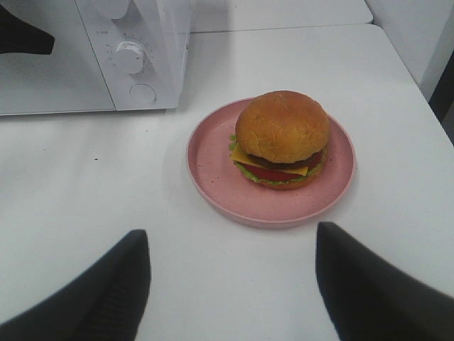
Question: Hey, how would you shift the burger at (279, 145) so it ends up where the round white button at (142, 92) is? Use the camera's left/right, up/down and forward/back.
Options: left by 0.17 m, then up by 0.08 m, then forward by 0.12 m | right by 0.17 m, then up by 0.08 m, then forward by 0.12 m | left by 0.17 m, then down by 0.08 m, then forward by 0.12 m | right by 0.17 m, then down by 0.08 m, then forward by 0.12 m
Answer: left by 0.17 m, then up by 0.08 m, then forward by 0.12 m

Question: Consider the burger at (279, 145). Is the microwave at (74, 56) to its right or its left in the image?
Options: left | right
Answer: left

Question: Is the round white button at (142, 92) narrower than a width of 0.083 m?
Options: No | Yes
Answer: Yes

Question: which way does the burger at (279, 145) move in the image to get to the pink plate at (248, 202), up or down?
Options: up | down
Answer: down

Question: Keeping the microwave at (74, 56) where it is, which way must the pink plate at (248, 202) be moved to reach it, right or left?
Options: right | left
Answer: left

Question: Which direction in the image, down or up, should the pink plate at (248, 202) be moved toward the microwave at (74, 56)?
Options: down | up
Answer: up

